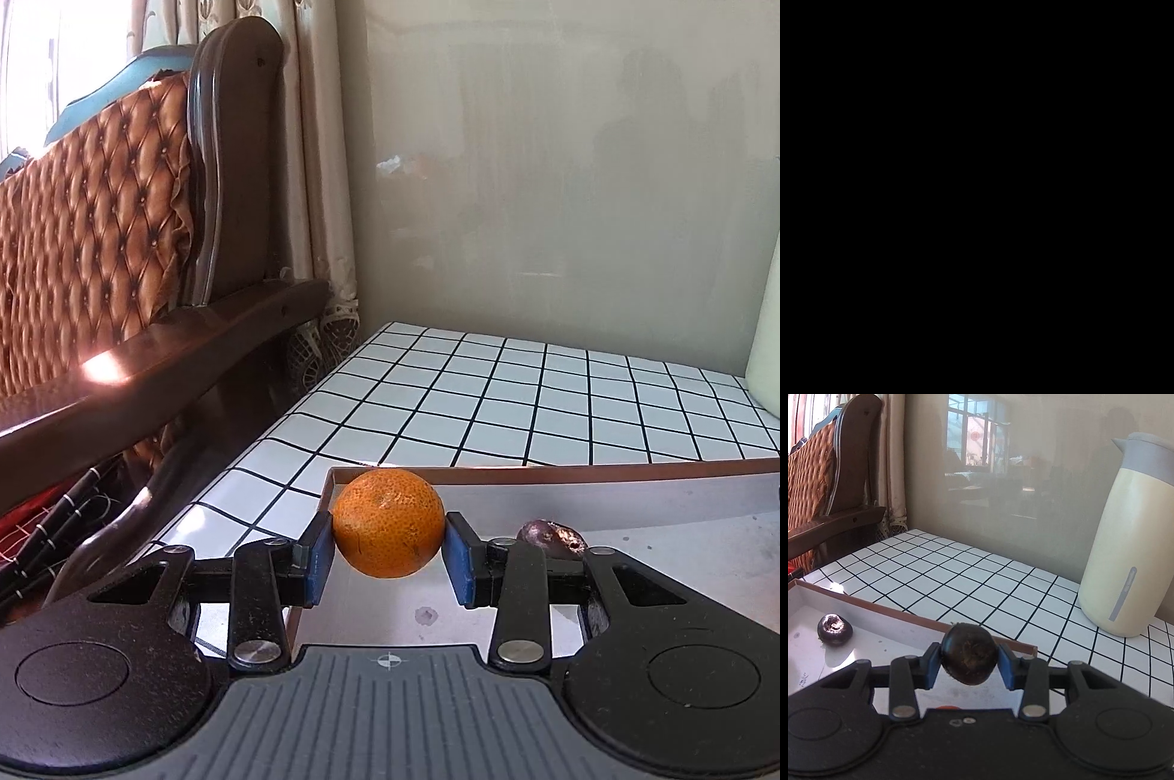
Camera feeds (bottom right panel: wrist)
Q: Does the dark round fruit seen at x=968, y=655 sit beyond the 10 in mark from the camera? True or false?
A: False.
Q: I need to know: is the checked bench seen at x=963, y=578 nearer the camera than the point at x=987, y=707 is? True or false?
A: False.
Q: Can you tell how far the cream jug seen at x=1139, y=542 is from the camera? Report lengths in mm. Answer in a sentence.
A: The camera is separated from the cream jug seen at x=1139, y=542 by 205 mm.
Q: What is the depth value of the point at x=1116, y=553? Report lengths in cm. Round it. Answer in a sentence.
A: Looking through the camera, the point at x=1116, y=553 is about 23 cm away.
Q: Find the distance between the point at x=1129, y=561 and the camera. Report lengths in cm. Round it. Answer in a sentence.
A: The point at x=1129, y=561 lies at roughly 22 cm from the camera.
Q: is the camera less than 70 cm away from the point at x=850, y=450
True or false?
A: True.
